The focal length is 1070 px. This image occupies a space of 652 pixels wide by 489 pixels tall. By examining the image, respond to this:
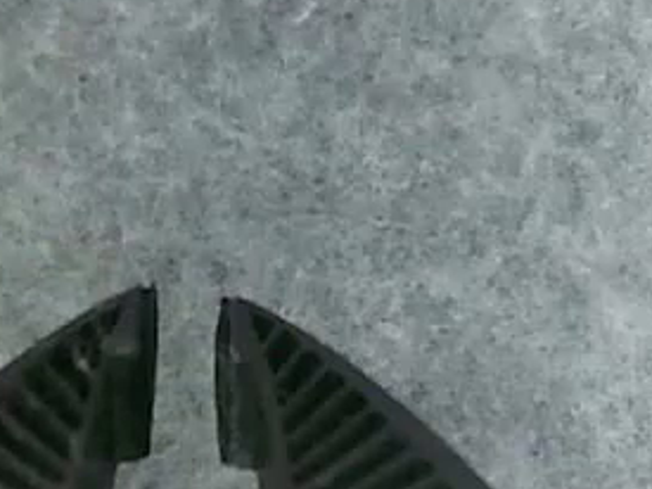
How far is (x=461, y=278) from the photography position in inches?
5.90

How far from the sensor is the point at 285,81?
14.3cm

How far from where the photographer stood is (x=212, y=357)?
0.461 feet

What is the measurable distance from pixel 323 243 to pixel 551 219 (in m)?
0.033

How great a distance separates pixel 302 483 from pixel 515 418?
5.9 centimetres

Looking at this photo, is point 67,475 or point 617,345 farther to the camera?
point 617,345

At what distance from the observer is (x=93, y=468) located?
101 mm

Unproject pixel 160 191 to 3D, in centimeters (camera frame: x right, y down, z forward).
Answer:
(-2.2, -0.7, 13.9)

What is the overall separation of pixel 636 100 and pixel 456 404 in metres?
0.051

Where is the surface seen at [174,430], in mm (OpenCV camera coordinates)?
(-20, 24, 140)

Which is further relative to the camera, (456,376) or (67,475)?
(456,376)

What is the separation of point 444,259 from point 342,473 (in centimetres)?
5.4

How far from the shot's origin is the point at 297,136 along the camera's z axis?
144 millimetres

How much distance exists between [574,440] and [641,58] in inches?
2.19

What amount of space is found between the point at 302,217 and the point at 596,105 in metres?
0.047

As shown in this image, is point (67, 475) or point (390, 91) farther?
point (390, 91)

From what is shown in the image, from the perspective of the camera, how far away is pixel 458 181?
0.150m

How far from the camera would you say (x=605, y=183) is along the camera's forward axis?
156 millimetres

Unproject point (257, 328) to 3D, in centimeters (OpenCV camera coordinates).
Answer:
(-0.8, 1.0, 12.5)

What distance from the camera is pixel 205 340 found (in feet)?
0.462

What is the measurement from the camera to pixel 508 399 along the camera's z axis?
152 mm
